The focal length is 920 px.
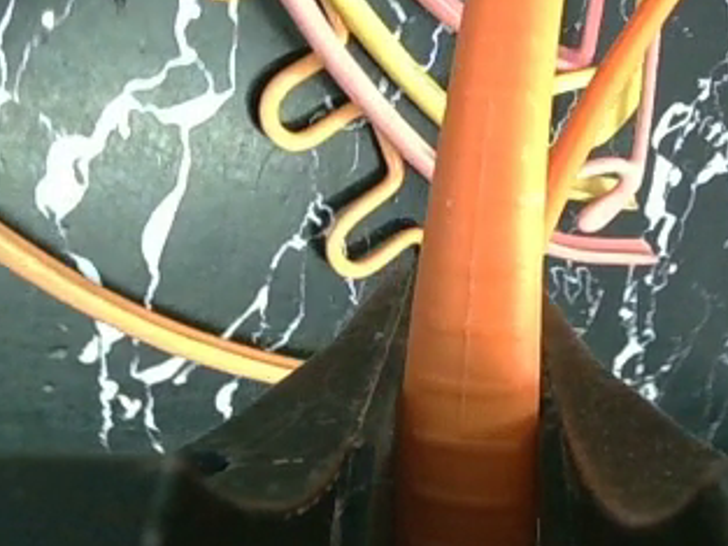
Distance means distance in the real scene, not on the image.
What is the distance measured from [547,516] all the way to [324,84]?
0.576ft

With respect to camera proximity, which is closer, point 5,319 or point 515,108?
point 515,108

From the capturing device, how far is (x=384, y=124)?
25.9 cm

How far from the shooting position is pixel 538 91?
10.1 centimetres

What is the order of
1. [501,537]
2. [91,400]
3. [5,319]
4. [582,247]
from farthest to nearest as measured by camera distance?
[582,247] > [91,400] > [5,319] > [501,537]

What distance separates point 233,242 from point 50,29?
7.6 cm

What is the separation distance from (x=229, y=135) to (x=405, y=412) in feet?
0.525

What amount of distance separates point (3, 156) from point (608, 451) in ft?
0.588

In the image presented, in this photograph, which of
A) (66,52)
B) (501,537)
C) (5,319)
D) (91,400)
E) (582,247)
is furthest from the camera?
(582,247)

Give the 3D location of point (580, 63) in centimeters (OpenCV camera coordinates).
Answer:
(7.2, -6.9, 29.2)

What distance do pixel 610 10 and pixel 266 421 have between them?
24.3 centimetres

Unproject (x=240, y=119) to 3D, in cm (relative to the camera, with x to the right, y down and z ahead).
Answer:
(-3.2, -4.1, 24.3)

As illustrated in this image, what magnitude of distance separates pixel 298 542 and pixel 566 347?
0.051m

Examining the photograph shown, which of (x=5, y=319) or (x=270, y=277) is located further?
(x=270, y=277)

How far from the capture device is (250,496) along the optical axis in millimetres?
66

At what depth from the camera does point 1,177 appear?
0.723ft

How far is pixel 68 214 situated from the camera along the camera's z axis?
232 millimetres

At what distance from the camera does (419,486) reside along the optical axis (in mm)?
94

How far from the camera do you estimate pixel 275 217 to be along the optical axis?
0.262 meters

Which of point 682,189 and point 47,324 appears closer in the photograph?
point 47,324

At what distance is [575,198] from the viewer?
0.318 m

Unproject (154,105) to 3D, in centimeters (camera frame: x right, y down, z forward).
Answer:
(-5.1, -4.2, 23.1)

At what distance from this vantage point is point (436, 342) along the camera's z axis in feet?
0.321
